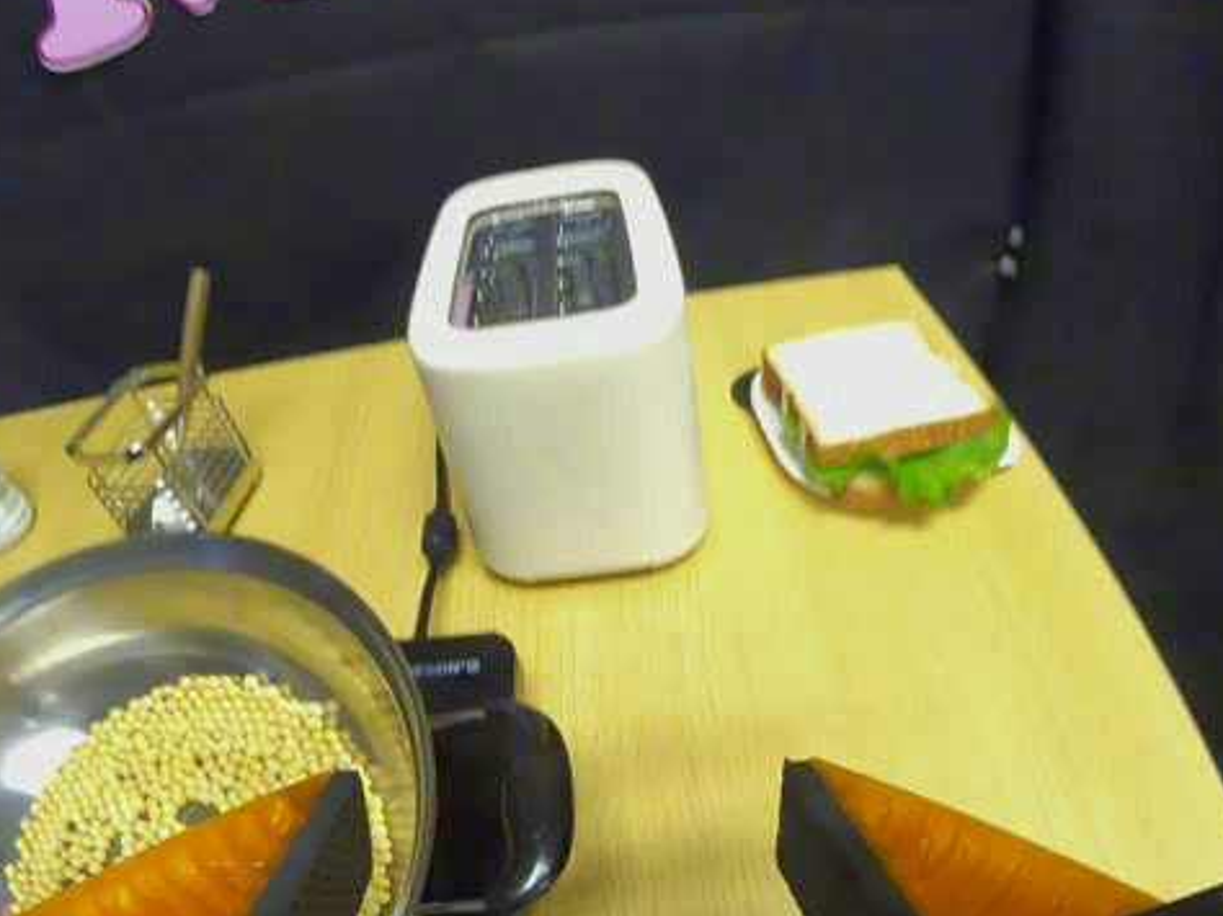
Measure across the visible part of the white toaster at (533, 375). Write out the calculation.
Real size: about 11.6 cm
Endpoints: (424, 388), (693, 356)
Size in pixels = sqrt((693 - 424)^2 + (388 - 356)^2) = 271 px
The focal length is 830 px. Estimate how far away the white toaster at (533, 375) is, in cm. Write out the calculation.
Depth = focal length * real size / size in pixels = 830 * 11.6 / 271 = 35.5 cm
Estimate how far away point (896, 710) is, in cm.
32.8
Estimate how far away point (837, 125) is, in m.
0.747
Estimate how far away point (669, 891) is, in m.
0.282
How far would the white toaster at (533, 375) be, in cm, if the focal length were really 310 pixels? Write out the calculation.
Depth = focal length * real size / size in pixels = 310 * 11.6 / 271 = 13.3 cm
